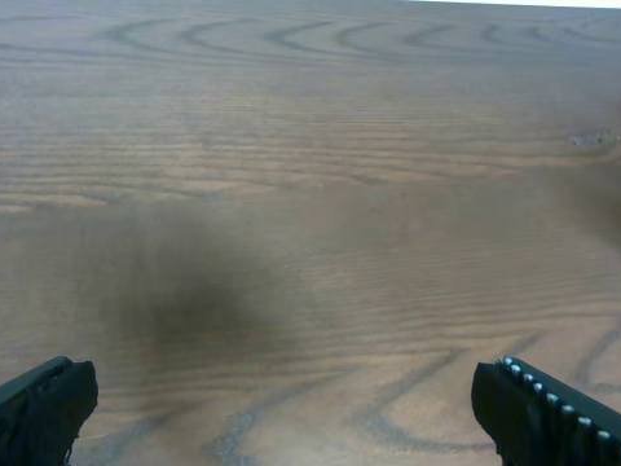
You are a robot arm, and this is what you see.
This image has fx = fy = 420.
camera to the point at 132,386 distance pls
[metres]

Roughly 0.294 metres

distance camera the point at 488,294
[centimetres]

Roughly 39.7 centimetres

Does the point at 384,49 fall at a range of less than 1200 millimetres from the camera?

Yep

